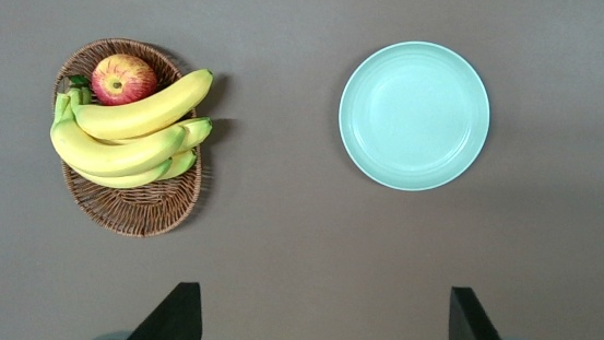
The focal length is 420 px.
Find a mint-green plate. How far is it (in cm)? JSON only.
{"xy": [413, 104], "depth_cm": 57.8}
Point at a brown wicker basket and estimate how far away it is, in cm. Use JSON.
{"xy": [151, 210], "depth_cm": 62.3}
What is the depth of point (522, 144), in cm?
58.3
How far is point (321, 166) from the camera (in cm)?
60.8
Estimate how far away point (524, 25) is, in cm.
55.4
